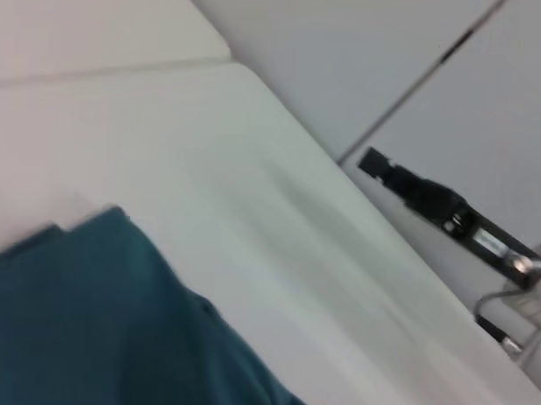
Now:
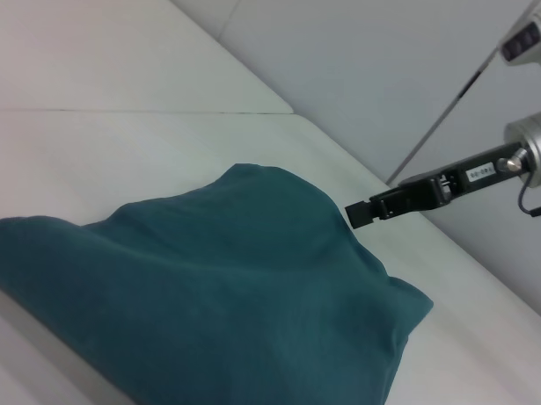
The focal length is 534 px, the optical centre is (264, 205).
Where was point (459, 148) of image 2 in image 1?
[428, 130]
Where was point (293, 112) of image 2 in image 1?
[231, 57]
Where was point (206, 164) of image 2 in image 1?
[40, 182]
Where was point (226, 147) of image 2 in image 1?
[92, 139]
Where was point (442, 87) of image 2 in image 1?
[417, 48]
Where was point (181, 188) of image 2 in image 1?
out of view
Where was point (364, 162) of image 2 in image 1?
[311, 130]
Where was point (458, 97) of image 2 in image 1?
[439, 63]
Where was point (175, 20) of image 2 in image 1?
out of view
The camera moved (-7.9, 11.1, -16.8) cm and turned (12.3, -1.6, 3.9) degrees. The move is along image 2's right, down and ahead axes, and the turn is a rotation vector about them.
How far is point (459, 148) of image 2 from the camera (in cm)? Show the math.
In image 1: (428, 130)
Lens distortion: small
Corrected for the turn = (428, 130) rotated by (-12.3, 1.6, -3.9) degrees = (441, 233)
Disparity in y = 233 - 148 = 85 px
Pixels from centre = 233 - 205 = 28 px
Depth = (focal length * move down - pixels from centre * move ahead) / disparity = (534 * 11.1 - 28 * (-16.8)) / 85 = (5927.4 - (-470.4)) / 85 = 6397.8 / 85 = 75.3 cm
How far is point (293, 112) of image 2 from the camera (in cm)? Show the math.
In image 1: (231, 57)
Lens distortion: small
Corrected for the turn = (231, 57) rotated by (-12.3, 1.6, -3.9) degrees = (241, 177)
Disparity in y = 177 - 112 = 65 px
Pixels from centre = 177 - 205 = -28 px
Depth = (focal length * move down - pixels from centre * move ahead) / disparity = (534 * 11.1 - (-28) * (-16.8)) / 65 = (5927.4 - 470.4) / 65 = 5457 / 65 = 84.0 cm
